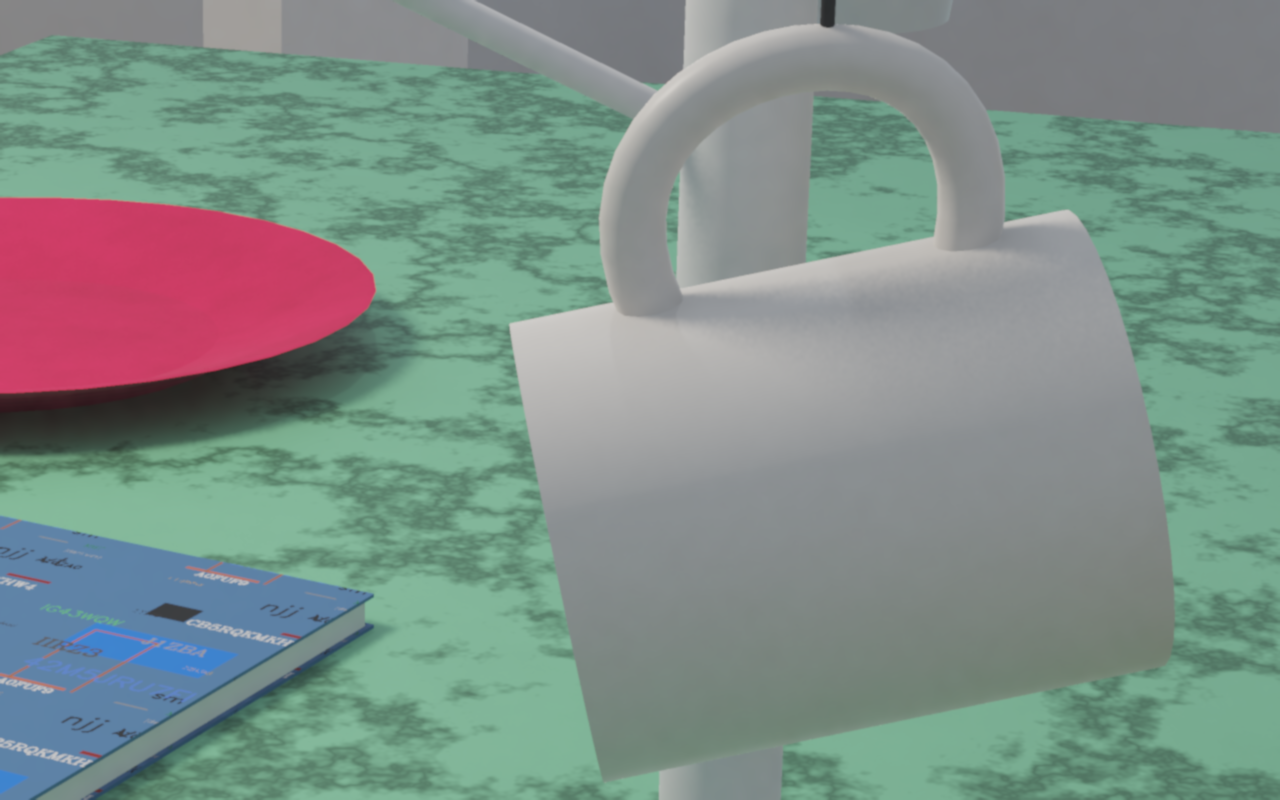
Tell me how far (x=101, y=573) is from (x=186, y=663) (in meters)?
0.068

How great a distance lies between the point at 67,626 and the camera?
0.771 meters

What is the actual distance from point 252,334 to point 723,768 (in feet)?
1.639

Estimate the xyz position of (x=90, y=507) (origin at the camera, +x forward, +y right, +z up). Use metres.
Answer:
(0.886, -0.158, -0.031)

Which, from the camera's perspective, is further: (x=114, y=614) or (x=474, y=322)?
(x=474, y=322)

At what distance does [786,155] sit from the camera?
0.532m

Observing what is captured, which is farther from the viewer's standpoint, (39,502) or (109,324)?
(109,324)

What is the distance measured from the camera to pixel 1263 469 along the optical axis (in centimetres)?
95.2

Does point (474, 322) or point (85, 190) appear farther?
point (85, 190)

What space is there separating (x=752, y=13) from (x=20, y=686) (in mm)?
300

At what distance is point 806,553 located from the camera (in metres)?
0.433

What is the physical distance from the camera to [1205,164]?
1.369m

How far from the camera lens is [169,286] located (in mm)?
1098

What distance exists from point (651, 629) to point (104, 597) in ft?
1.260

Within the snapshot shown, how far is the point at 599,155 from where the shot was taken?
1.350m

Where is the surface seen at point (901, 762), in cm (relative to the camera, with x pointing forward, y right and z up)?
(73.0, 6.2, -8.6)

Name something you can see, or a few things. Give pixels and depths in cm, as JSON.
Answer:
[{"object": "mug", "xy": [840, 447], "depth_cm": 43.3}]

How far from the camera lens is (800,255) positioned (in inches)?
21.33
